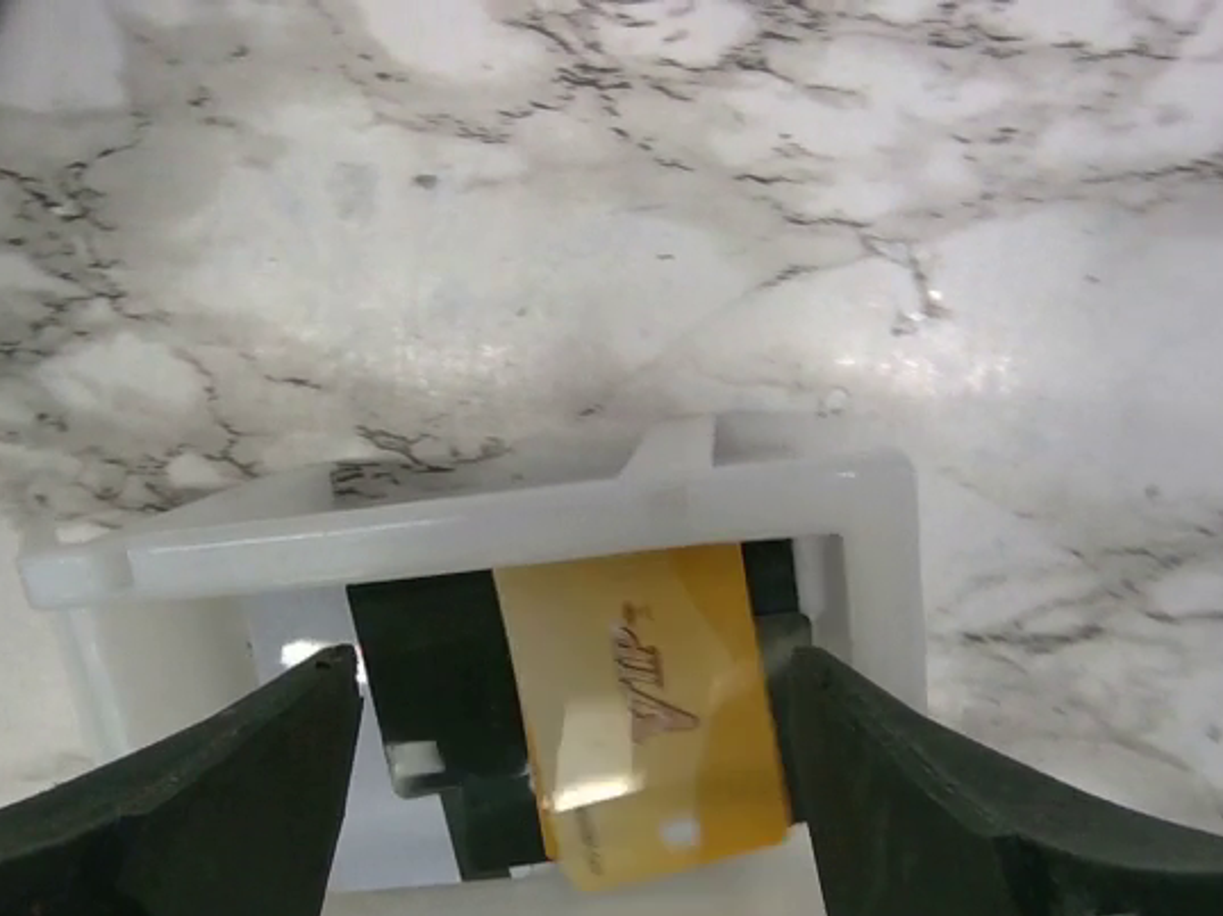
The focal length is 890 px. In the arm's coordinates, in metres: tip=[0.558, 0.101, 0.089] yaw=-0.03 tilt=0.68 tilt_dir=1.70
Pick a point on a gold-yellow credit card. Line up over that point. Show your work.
Gold-yellow credit card: at (633, 648)
Going straight down, the gripper lands at: (590, 633)
Offset right in the image ≈ 0.008 m
Offset up in the image ≈ -0.003 m
Image right, in the arm's axes = (cos(yaw), sin(yaw)) = (cos(-0.03), sin(-0.03)) = (1.000, -0.030)
Image up, in the arm's axes = (-sin(yaw), cos(yaw)) = (0.030, 1.000)
Move = offset right × image right + offset up × image up = 0.008 × (1.000, -0.030) + (-0.003) × (0.030, 1.000) = (0.008, -0.003) m
New position = tip + move = (0.558, 0.101) + (0.008, -0.003) = (0.566, 0.098) m
Length of the move = √(0.008² + (-0.003)²) = 0.009 m
Lined up before the move (within 0.02 m)? 0.009 < 0.02, so yes
